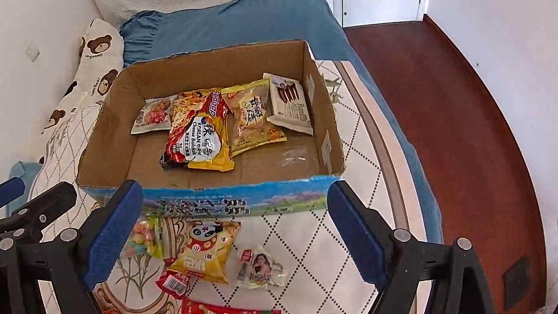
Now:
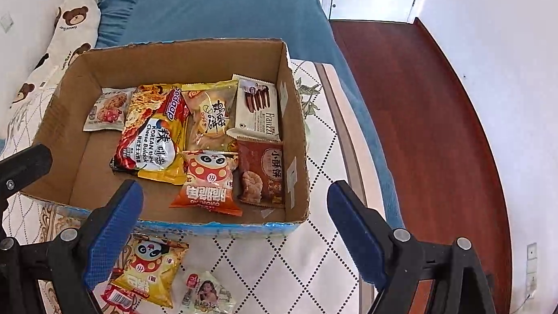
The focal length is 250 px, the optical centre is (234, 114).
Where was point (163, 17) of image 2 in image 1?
[186, 40]
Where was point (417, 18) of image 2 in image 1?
[425, 15]
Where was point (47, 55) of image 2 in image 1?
[75, 83]
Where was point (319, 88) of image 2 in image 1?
[340, 80]
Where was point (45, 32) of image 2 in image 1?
[70, 63]
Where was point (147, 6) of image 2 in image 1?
[169, 31]
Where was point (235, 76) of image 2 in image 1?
[266, 75]
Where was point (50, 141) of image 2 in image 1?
[102, 146]
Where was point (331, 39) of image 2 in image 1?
[347, 44]
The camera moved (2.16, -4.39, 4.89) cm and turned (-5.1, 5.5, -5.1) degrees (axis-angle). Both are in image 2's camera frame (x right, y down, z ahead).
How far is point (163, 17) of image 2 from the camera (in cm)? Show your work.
Match in image 1: (186, 40)
Lens distortion: too large to triangulate
Depth: about 121.6 cm
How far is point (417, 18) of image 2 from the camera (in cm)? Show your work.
Match in image 1: (425, 15)
Lens distortion: too large to triangulate
Depth: about 163.2 cm
